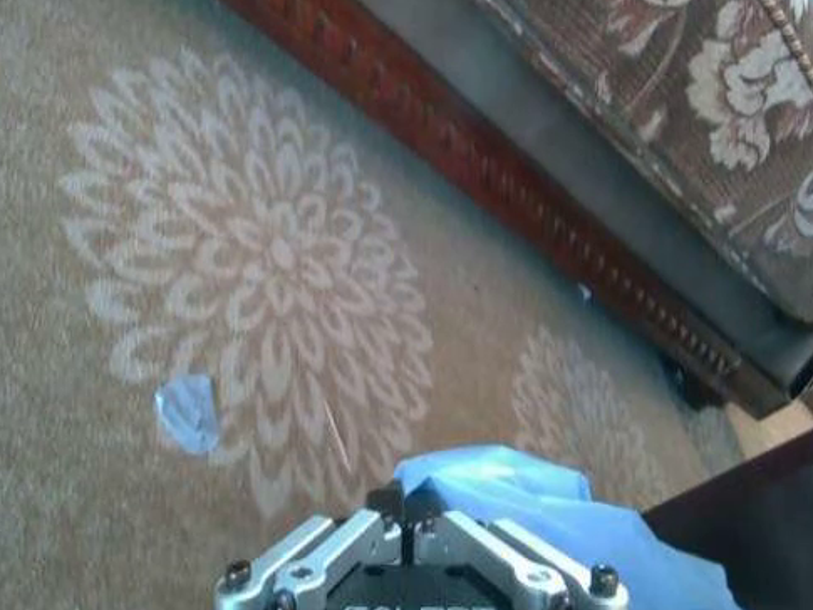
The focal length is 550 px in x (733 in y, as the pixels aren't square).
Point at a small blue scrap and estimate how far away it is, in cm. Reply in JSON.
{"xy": [186, 413], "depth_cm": 46.4}
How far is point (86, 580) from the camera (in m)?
0.37
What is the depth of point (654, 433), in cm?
108.3
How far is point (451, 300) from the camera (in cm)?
79.0
